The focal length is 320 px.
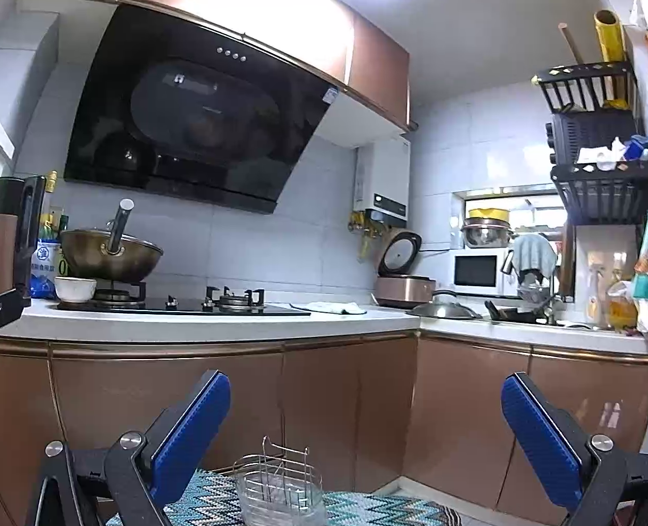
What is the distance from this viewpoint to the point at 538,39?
1.027 meters

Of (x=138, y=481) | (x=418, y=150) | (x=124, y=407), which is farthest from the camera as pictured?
(x=418, y=150)

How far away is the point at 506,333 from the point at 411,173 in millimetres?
1337

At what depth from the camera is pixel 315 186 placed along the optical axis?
61.87 inches

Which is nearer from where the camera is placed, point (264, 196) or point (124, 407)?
point (124, 407)

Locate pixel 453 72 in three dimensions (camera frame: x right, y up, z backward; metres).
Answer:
(0.718, 1.149, -1.529)

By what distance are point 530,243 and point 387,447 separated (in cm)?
102.6

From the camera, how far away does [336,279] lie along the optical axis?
5.433ft

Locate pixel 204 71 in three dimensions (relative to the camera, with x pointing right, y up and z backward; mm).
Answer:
(-389, 592, -814)

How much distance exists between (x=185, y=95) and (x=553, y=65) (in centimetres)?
179.2

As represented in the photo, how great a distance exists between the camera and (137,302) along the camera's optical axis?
2.551ft

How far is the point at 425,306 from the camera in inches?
47.94

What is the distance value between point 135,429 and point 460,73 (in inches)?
84.15

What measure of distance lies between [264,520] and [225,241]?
1057mm

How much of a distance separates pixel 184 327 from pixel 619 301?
1546 mm

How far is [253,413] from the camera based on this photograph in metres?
0.712

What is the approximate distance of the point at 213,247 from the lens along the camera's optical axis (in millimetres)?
1237

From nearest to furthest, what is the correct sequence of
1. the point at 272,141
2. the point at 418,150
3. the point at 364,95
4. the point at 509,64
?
the point at 272,141, the point at 364,95, the point at 509,64, the point at 418,150

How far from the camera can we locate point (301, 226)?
1521mm

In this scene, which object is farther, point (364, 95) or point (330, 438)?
point (364, 95)

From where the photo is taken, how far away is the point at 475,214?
1.548 m

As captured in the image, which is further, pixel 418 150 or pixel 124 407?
pixel 418 150

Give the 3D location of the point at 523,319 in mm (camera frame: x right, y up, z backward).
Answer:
(848, -238, -1161)
